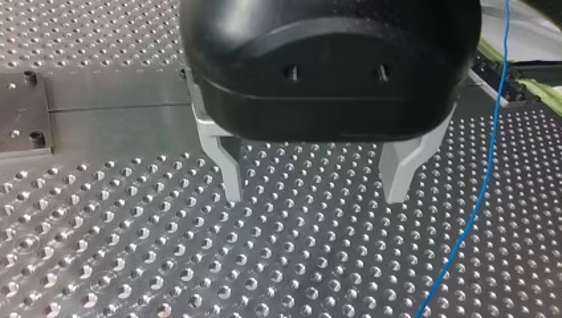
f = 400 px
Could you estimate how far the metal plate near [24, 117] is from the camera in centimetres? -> 32.6
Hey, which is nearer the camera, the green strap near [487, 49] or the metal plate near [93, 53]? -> metal plate
